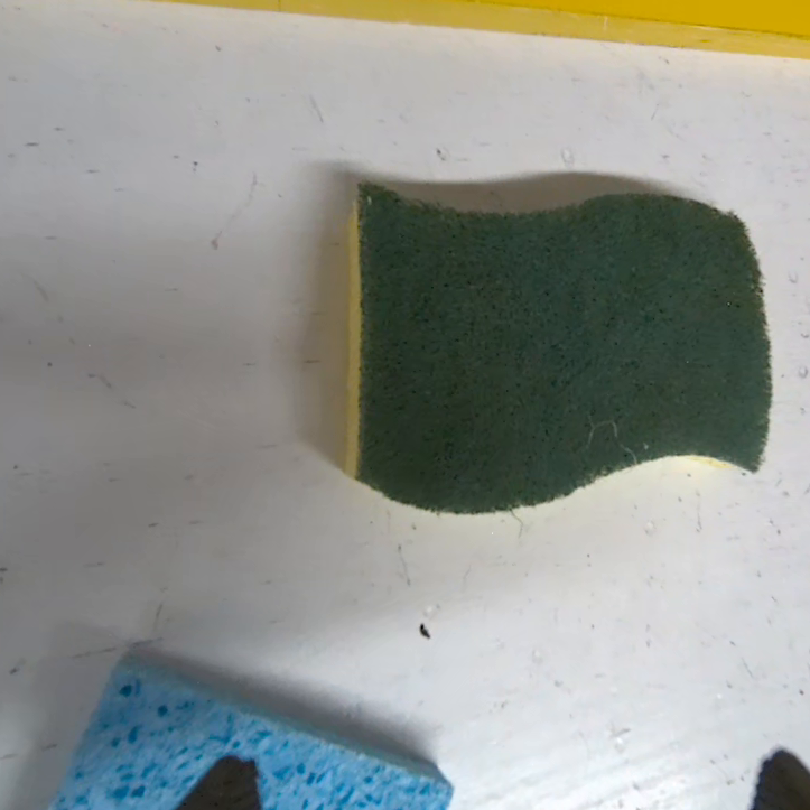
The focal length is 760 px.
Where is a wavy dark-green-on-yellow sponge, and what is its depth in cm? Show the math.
Pixel: (560, 336)
Opposite edges: (557, 496), (563, 207)
Apparent size = √((563 - 557)² + (496 - 207)²) = 289 px
True size ≈ 6.8 cm
Distance = focal length × true size / apparent size = 760 × 6.8 / 289 = 17.9 cm
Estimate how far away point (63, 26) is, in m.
0.177
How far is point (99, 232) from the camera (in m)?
0.173
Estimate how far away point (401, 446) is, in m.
0.170
